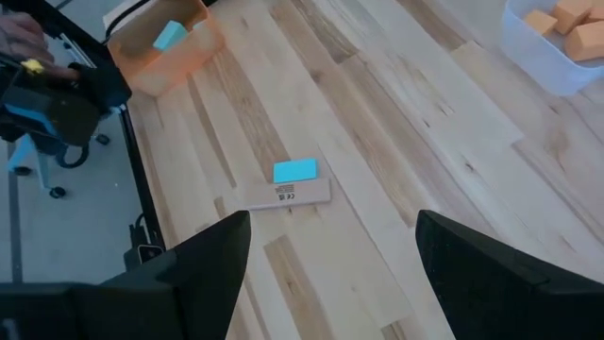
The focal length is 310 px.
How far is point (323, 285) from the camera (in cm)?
37.9
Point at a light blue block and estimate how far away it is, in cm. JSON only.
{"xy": [296, 170], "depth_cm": 42.5}
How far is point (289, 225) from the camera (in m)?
0.418
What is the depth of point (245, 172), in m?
0.465
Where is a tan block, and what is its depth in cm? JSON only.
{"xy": [583, 43], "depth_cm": 34.6}
